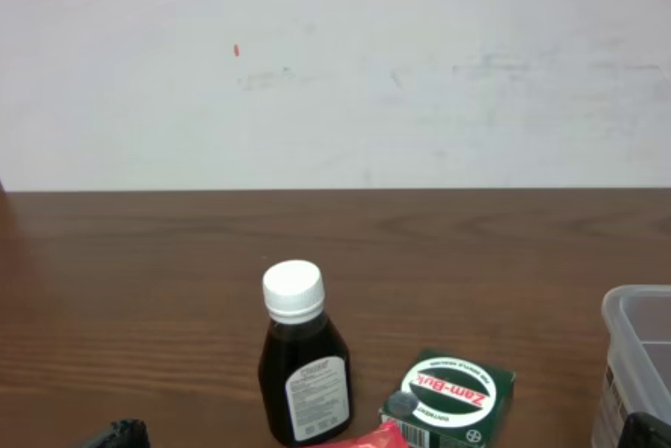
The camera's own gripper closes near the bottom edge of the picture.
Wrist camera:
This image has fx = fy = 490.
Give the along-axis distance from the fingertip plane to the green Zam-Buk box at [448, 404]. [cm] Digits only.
14.8
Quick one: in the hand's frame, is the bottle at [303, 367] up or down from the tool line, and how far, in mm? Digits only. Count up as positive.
-88
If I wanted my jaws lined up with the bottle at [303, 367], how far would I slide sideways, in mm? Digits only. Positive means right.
-37
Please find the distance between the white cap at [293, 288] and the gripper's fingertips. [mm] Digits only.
155
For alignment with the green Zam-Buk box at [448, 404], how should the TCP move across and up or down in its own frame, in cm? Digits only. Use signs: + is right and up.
4.3, -12.2
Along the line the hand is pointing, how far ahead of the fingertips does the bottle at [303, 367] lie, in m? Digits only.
0.137
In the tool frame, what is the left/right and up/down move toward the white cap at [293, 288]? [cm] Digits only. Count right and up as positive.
-3.9, -4.4
